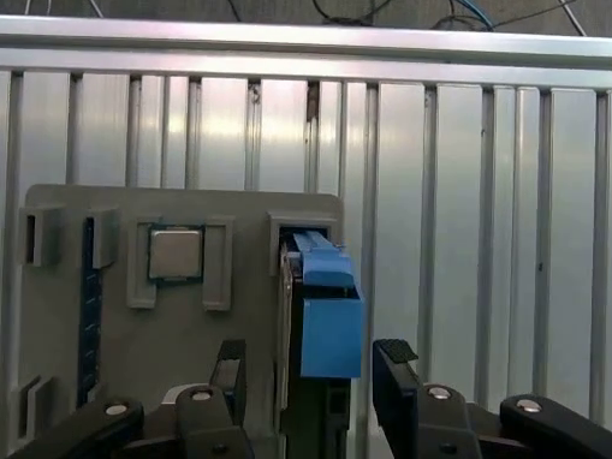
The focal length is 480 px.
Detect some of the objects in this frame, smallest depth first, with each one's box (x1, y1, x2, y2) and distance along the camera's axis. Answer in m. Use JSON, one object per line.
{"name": "blue and black device", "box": [279, 230, 364, 458], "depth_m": 0.160}
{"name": "silver CPU chip", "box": [148, 228, 202, 279], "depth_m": 0.301}

